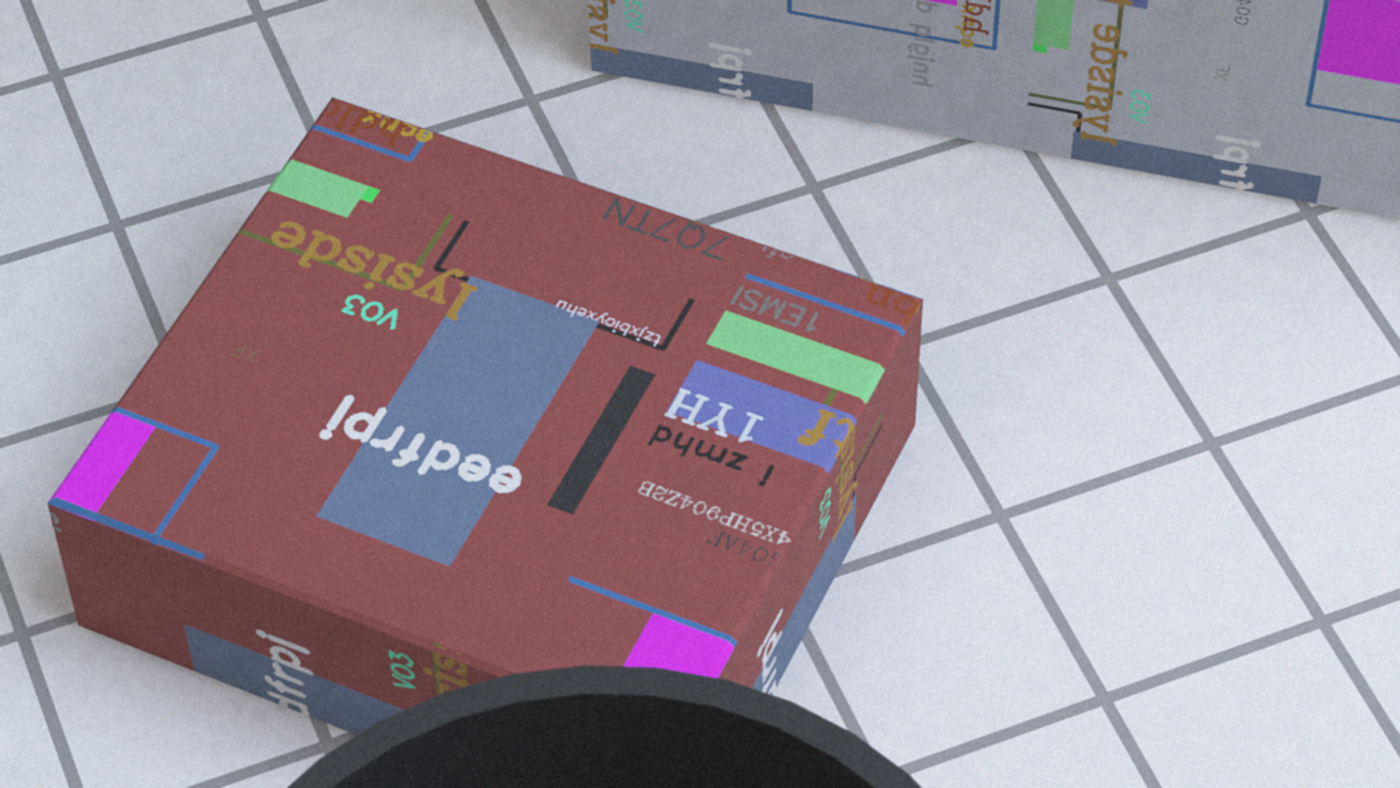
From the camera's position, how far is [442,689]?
0.43m

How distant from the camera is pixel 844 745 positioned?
0.32 meters

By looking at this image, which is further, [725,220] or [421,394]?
[725,220]

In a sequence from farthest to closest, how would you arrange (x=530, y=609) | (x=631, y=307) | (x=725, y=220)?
1. (x=725, y=220)
2. (x=631, y=307)
3. (x=530, y=609)

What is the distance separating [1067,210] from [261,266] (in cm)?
11.4

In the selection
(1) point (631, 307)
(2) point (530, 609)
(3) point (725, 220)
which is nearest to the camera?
(2) point (530, 609)

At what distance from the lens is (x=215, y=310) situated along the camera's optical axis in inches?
17.90

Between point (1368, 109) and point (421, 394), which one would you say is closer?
point (421, 394)

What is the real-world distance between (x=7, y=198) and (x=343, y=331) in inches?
2.94

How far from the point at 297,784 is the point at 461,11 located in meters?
0.23

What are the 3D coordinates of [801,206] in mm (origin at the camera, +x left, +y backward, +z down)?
(-14, -501, -26)

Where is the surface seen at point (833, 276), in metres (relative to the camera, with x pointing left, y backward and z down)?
(-0.017, -0.457, -0.015)

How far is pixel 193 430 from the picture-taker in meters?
0.44

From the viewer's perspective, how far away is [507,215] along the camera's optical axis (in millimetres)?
464

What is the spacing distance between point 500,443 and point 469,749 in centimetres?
12.0

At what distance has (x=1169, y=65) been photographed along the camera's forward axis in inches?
19.12

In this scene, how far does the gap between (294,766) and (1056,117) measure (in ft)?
0.46

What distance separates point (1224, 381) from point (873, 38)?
0.220ft

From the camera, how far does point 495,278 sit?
45.7 centimetres

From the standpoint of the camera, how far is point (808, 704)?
1.479ft

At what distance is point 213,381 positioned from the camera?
1.469ft

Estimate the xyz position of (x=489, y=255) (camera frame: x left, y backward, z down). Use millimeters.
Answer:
(27, -460, -18)

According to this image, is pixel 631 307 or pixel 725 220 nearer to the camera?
pixel 631 307
